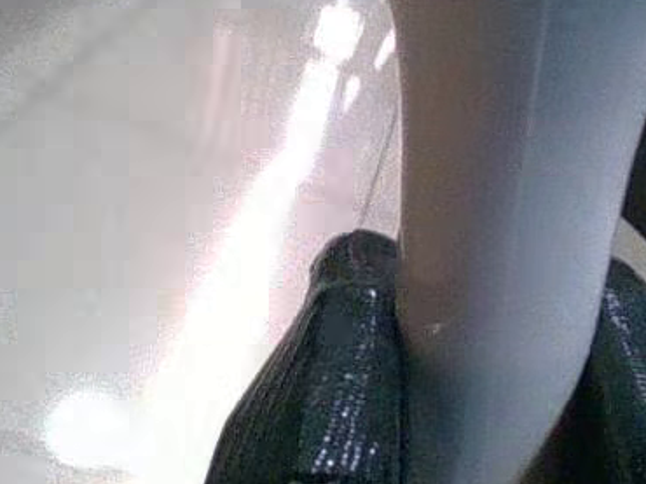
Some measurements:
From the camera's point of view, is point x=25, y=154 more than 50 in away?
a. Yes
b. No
b
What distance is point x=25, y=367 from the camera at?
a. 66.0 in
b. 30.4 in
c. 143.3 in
b
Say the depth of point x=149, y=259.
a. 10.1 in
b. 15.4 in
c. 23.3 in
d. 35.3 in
d
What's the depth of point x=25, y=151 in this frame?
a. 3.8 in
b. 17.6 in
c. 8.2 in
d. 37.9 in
d
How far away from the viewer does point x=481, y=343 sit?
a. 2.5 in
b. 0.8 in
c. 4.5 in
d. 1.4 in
a
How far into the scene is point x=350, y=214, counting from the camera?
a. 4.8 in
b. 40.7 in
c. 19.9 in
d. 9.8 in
b
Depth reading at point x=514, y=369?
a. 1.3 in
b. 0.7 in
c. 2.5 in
c
